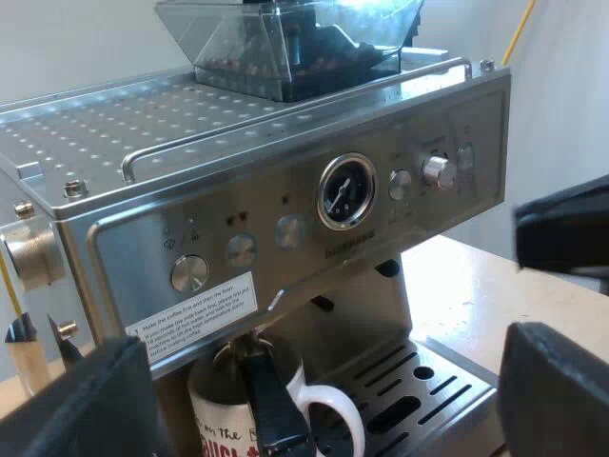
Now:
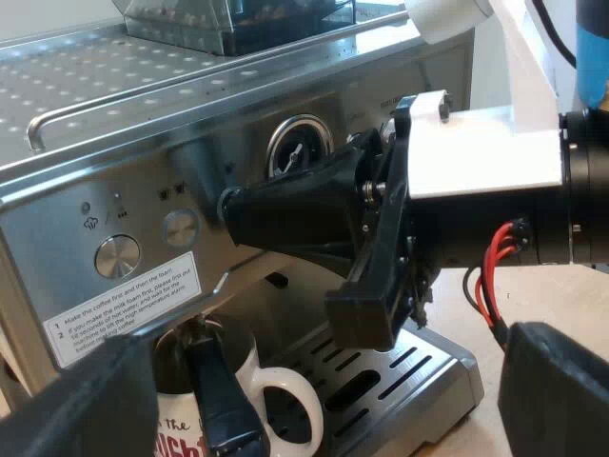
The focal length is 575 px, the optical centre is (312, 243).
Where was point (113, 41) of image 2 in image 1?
[184, 88]
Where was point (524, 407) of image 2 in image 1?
on the gripper
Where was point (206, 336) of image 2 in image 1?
[260, 350]
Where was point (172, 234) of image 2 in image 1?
[235, 256]
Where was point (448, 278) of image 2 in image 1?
[490, 312]
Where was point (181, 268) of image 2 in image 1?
[241, 286]
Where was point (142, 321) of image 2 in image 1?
[206, 331]
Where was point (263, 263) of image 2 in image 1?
[312, 285]
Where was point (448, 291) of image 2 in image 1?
[490, 325]
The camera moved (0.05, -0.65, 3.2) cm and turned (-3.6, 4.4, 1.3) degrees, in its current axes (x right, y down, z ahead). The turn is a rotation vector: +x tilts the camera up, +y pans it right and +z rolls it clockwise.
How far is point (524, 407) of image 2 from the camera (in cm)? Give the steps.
Match in image 1: it moves with the camera, so can't triangulate
Depth by eye ≈ 10.9 cm
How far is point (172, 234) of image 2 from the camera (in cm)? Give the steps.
Match in image 1: (235, 256)
Lens distortion: small
Without the rotation = (235, 256) rotated by (3.6, -4.4, -1.3) degrees = (189, 222)
Shift in x = 189 − 172 = 17 px
Pixels from centre = 189 − 312 = -123 px
Depth = (focal length × move right − pixels from centre × move ahead) / shift = (575 × 0.05 − (-123) × 3.2) / 17 = (28.75 − (-393.6)) / 17 = 422.35 / 17 = 24.8 cm
